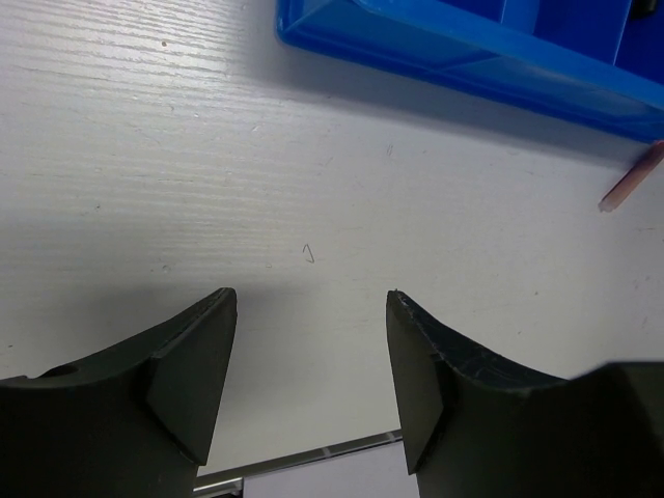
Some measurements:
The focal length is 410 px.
How far ahead, along the approach direction, is the blue tray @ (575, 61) from the gripper fingers?
a. 3 centimeters
b. 9 centimeters
c. 4 centimeters
d. 6 centimeters
-> b
How far apart are the jaw tips and the thin tan stick?
a. 24 centimeters
b. 35 centimeters
-> b
Would the gripper have to move left or right to meet the blue tray?
a. left
b. right
-> b
